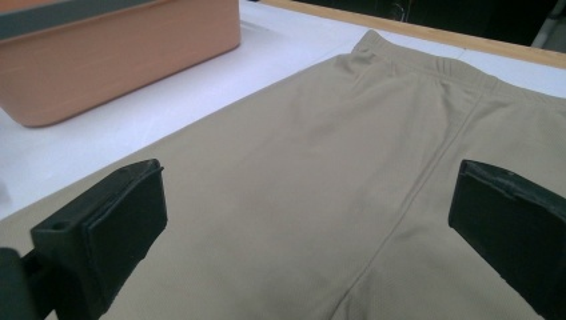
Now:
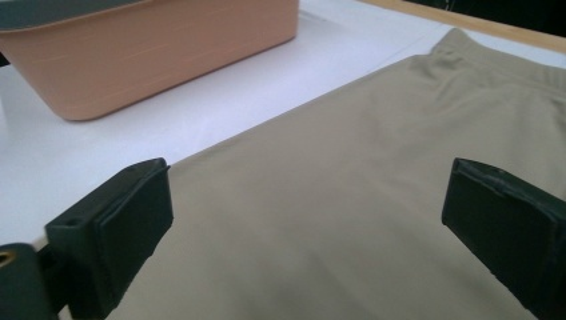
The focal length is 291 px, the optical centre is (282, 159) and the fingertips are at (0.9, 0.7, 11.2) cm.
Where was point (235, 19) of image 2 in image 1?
[180, 31]
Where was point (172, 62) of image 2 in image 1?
[123, 71]
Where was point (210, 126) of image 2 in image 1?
[157, 123]
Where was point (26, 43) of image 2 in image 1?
out of view
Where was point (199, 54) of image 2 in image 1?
[148, 63]
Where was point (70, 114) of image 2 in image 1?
[28, 120]
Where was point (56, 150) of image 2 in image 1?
[16, 151]
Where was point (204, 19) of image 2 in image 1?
[150, 32]
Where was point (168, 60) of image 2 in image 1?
[119, 69]
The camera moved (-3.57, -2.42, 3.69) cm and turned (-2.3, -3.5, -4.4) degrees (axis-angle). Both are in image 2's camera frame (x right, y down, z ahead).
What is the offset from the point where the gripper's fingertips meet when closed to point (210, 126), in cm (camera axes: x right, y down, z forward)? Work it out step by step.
In image 1: (157, 123)
Lens distortion: small
With the camera's turn undone = (157, 123) rotated by (2.3, 3.5, 4.4) degrees = (180, 103)
Shift in x = 180 - 210 = -30 px
Pixels from centre = 180 - 282 = -102 px
Depth = (focal length * move right - pixels from centre * move ahead) / shift = (291 * (-3.57) - (-102) * 3.69) / (-30) = (-1038.87 - (-376.38)) / (-30) = -662.49 / (-30) = 22.1 cm
Right of the camera = (x - centre x) * depth / focal length = (210 - 282) * 22.1 / 291 = -5.5 cm
Down from the camera = (y - centre y) * depth / focal length = (126 - 159) * 22.1 / 291 = -2.5 cm
From the fingertips = (right, down, depth) - fingertips = (-5.5, -2.5, 22.1) - (0.9, 0.7, 11.2) = (-6.4, -3.2, 10.9) cm
Would closing now pinch that exact spot? no
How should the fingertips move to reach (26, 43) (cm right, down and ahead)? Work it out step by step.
In image 1: out of view, so can't triangulate
Estimated depth ~ 17.5 cm
Right of the camera ~ -15.5 cm
Down from the camera ~ -7.1 cm
From the fingertips = (right, down, depth) - fingertips = (-15.5, -7.1, 17.5) - (0.9, 0.7, 11.2) = (-16.4, -7.8, 6.3) cm
Would closing now pinch that exact spot? no
